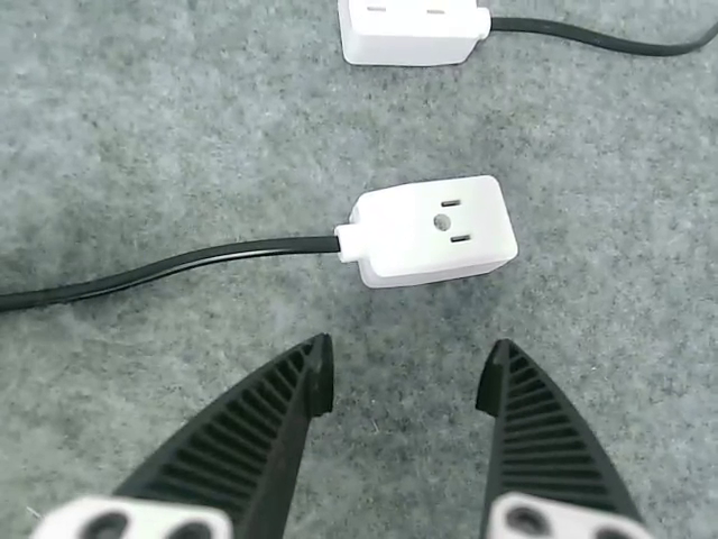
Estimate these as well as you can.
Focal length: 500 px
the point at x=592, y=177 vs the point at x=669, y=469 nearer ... the point at x=669, y=469
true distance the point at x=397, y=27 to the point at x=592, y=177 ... 0.095 m
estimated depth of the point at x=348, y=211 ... 0.177 m
